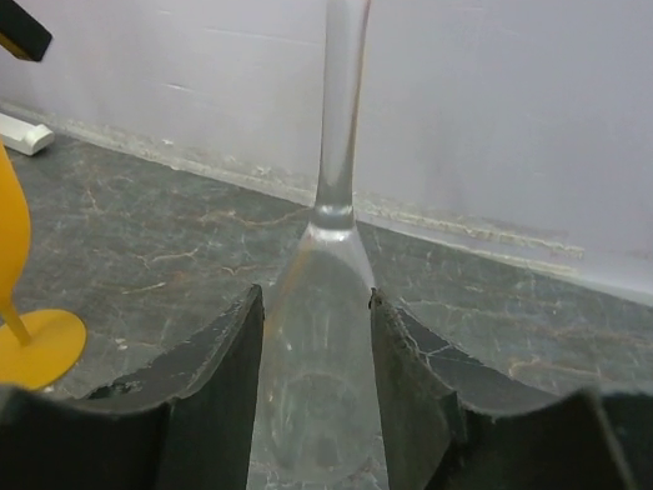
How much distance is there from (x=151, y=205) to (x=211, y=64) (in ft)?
0.48

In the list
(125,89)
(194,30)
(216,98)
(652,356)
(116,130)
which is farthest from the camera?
(116,130)

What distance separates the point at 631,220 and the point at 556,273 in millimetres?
69

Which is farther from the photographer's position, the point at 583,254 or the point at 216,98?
the point at 216,98

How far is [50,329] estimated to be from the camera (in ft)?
1.17

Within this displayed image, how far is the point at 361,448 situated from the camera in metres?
0.29

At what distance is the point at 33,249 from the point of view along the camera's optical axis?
16.84 inches

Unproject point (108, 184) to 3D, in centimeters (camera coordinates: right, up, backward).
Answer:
(-22.9, 6.3, -50.6)

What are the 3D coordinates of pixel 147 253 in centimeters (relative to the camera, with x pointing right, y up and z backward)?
(-15.7, -0.7, -42.5)

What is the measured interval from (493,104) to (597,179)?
9.8cm

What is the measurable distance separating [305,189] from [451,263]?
15.7 centimetres

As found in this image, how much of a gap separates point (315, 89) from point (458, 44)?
12.4cm

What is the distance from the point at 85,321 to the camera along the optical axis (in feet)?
1.20

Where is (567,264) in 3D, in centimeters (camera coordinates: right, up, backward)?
(20.4, -1.6, -41.4)

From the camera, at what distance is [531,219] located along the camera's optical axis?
41.0 centimetres

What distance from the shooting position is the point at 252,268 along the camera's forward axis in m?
0.41

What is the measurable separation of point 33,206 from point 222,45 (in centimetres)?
24.8

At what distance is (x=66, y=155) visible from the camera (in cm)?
54.9

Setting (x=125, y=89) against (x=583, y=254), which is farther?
(x=125, y=89)

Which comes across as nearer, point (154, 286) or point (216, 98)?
point (154, 286)

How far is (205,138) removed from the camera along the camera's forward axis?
1.624 feet

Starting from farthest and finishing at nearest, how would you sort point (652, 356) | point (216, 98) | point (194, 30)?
1. point (216, 98)
2. point (194, 30)
3. point (652, 356)

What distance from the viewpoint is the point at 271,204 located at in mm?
482
